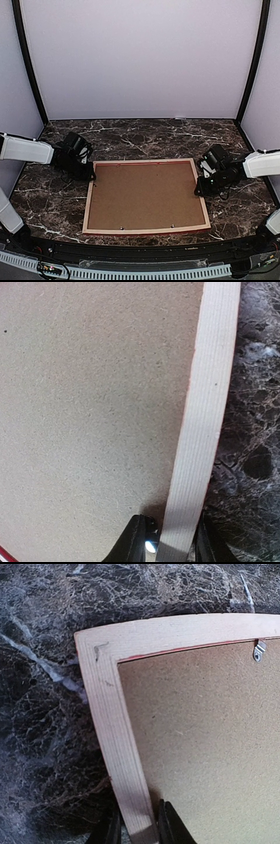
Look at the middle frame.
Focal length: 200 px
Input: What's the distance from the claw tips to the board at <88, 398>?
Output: 0.079 meters
